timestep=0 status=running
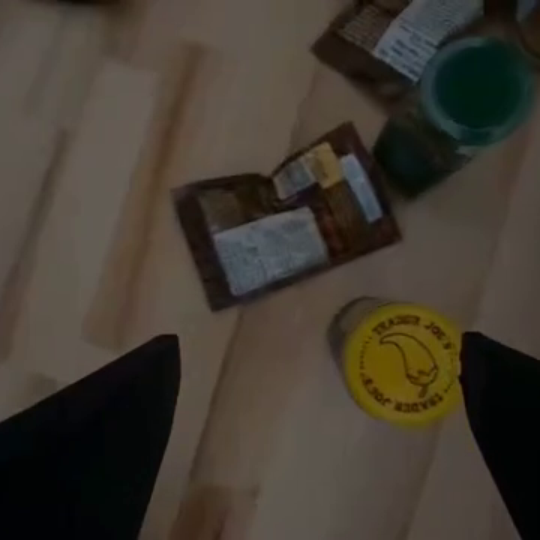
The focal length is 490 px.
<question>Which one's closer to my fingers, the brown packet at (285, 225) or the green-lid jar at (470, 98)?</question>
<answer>The green-lid jar.</answer>
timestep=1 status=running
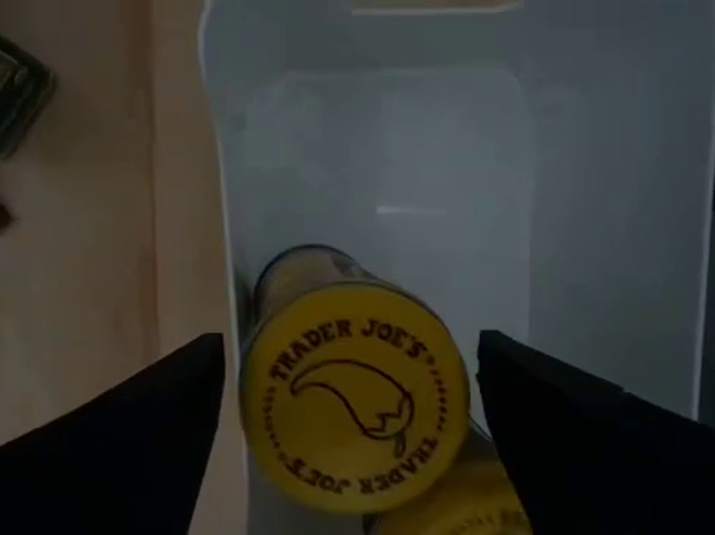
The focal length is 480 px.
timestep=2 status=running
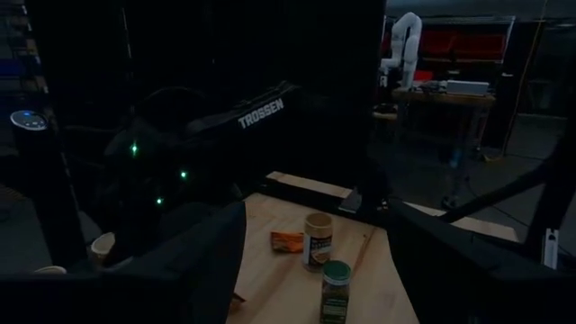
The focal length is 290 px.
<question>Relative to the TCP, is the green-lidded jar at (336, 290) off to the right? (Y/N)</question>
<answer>Y.</answer>
